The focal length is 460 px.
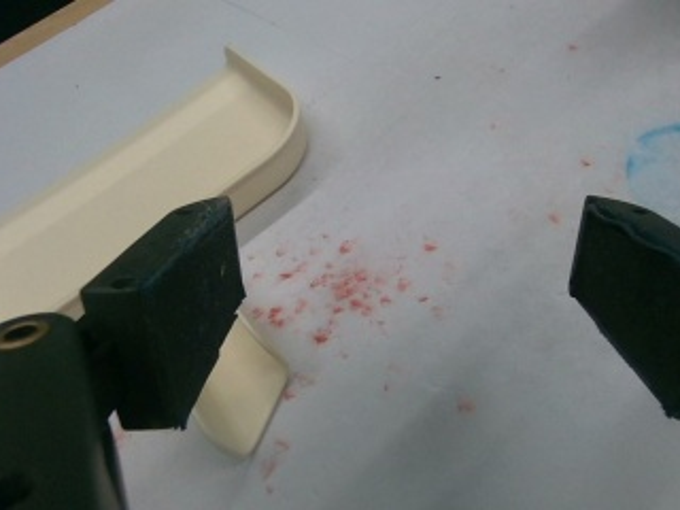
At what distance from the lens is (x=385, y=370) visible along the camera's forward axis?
0.147 meters

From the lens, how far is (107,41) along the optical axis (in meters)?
0.325

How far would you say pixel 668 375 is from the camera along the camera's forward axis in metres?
0.073

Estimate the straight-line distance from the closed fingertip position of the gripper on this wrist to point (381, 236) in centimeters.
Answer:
6.9

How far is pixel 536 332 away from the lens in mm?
140

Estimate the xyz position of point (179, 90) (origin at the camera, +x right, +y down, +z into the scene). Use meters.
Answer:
(-0.090, -0.093, 0.270)

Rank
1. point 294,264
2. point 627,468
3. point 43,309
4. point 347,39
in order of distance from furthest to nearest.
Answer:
point 347,39 → point 43,309 → point 294,264 → point 627,468

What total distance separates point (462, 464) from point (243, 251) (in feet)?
0.375

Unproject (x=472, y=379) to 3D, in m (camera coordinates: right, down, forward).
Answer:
(0.041, 0.038, 0.138)

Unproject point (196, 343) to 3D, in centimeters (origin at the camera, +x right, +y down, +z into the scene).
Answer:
(-2.6, 1.6, 8.7)

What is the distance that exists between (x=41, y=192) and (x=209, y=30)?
0.457 feet

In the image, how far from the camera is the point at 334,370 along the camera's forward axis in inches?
6.00

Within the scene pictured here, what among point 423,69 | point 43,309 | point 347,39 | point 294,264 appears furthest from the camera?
point 347,39

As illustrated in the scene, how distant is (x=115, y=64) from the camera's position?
305mm

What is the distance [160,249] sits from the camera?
8.5cm

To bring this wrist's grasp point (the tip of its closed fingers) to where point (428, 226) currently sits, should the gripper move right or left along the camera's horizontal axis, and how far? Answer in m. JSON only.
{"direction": "right", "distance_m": 0.019}

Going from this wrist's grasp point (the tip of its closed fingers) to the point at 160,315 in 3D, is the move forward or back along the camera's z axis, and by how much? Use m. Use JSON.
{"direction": "back", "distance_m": 0.031}

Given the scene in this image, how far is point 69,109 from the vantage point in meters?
0.289

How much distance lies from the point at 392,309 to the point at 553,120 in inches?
4.18

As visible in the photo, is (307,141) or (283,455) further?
(307,141)

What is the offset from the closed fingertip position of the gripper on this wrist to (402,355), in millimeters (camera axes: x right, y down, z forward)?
(6, 37, 42)

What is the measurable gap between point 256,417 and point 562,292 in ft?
0.350

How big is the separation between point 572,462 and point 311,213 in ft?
0.418

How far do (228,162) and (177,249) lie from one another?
0.146 m

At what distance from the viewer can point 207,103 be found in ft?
0.821

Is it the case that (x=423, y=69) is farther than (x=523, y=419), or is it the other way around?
(x=423, y=69)

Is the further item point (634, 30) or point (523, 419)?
point (634, 30)
